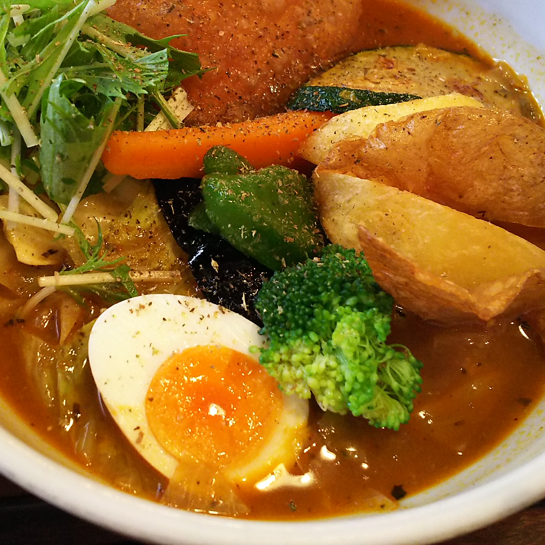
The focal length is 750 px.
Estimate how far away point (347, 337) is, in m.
0.16
